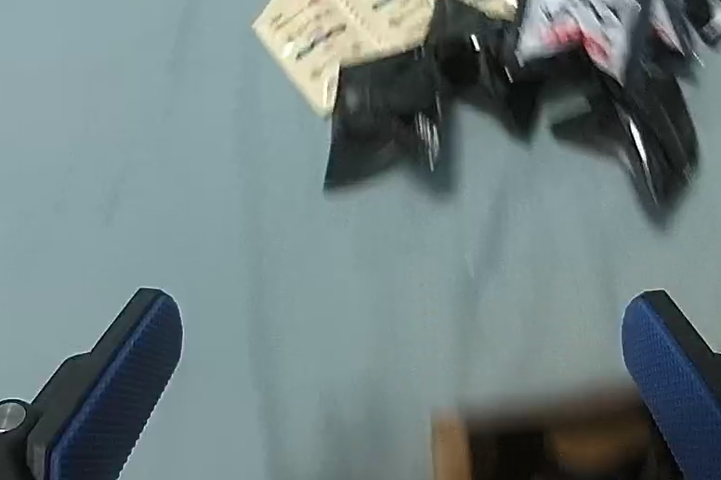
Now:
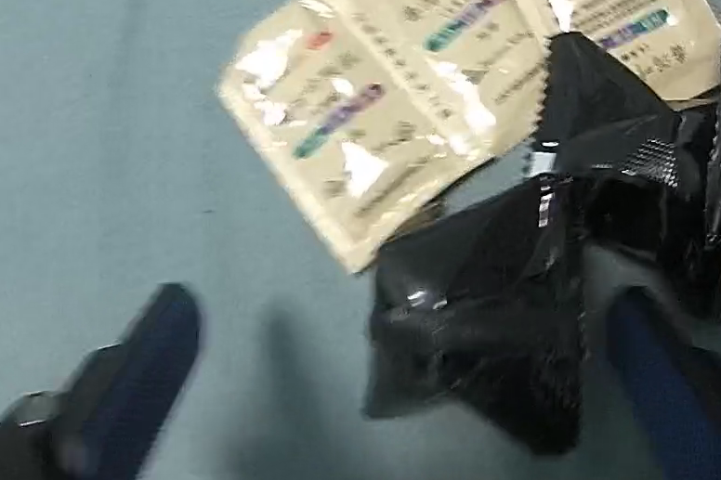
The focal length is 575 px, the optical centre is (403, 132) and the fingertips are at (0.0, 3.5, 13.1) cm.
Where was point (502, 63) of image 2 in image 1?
[411, 16]
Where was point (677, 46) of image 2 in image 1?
[506, 4]
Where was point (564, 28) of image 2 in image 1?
out of view
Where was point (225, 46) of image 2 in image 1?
[258, 5]
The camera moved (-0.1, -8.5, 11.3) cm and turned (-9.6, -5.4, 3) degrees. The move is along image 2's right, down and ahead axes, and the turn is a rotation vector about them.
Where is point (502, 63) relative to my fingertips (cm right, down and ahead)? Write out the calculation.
In image 1: (411, 16)
Lens distortion: small
With the camera's turn undone = (411, 16) rotated by (9.6, 5.4, -3) degrees = (458, -92)
Shift in y = -92 − 63 = -155 px
Pixels from centre = -92 − 132 = -224 px
Depth = (focal length × move down − pixels from centre × move ahead) / shift = (575 × (-8.5) − (-224) × 11.3) / (-155) = (-4887.5 − (-2531.2)) / (-155) = -2356.3 / (-155) = 15.2 cm
Right of the camera = (x − centre x) × depth / focal length = (502 − 403) × 15.2 / 575 = 2.6 cm
Down from the camera = (y − centre y) × depth / focal length = (63 − 132) × 15.2 / 575 = -1.8 cm
Offset = (right, down, depth) − fingertips = (2.6, -1.8, 15.2) − (0.0, 3.5, 13.1) = (2.6, -5.3, 2.1) cm
Between the fingers? no
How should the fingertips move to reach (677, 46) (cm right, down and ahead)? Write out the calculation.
In image 1: (506, 4)
Lens distortion: noticeable, but triangulation still works here
With the camera's turn undone = (506, 4) rotated by (9.6, 5.4, -3) degrees = (560, -113)
Shift in y = -113 − 46 = -159 px
Pixels from centre = -113 − 132 = -245 px
Depth = (focal length × move down − pixels from centre × move ahead) / shift = (575 × (-8.5) − (-245) × 11.3) / (-159) = (-4887.5 − (-2768.5)) / (-159) = -2119 / (-159) = 13.3 cm
Right of the camera ≈ 7.0 cm
Down from the camera ≈ -2.2 cm
Offset = (right, down, depth) − fingertips = (7.0, -2.2, 13.3) − (0.0, 3.5, 13.1) = (7.0, -5.7, 0.2) cm
Between the fingers? no
